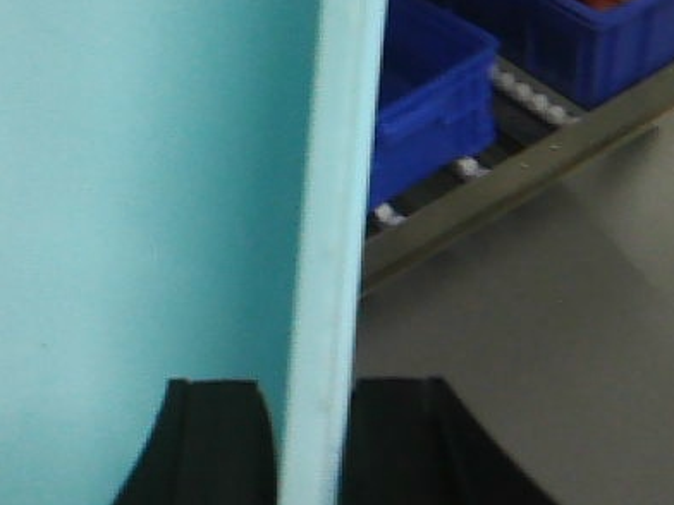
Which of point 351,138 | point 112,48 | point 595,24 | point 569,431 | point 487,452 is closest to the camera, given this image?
point 487,452

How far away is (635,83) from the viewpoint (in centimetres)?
153.2

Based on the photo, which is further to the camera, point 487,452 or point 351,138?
point 351,138

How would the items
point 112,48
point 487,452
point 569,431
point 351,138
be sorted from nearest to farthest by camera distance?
1. point 487,452
2. point 351,138
3. point 112,48
4. point 569,431

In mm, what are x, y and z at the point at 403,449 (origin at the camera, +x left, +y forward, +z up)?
(-8, 100, -23)

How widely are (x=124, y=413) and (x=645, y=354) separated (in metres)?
1.05

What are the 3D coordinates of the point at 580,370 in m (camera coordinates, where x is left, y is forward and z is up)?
(-0.291, 1.044, -0.140)

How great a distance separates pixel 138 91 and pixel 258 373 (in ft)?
0.23

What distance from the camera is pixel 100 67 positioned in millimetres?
172

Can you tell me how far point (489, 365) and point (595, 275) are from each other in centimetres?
18.5

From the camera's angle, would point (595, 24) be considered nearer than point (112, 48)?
No

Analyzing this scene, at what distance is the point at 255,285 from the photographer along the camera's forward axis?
192 mm

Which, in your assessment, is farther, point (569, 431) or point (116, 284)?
point (569, 431)

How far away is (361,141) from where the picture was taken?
120 mm

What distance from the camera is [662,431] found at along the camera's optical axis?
1084 millimetres

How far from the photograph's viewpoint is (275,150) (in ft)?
0.65

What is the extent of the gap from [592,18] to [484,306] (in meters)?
0.56

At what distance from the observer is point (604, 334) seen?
1091 millimetres

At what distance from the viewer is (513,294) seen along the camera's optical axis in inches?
45.08

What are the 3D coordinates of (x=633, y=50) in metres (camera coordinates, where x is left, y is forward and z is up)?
(-0.527, 1.523, 0.361)

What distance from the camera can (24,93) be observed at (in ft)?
0.57

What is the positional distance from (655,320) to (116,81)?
114.3 cm

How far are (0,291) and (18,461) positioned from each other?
39 millimetres
